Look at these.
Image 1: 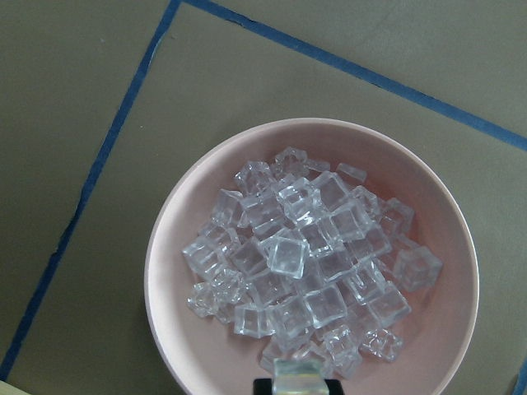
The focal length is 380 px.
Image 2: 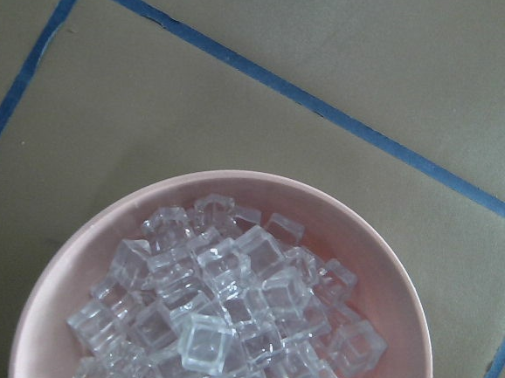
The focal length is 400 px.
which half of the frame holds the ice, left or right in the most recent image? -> right
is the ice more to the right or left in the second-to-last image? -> right
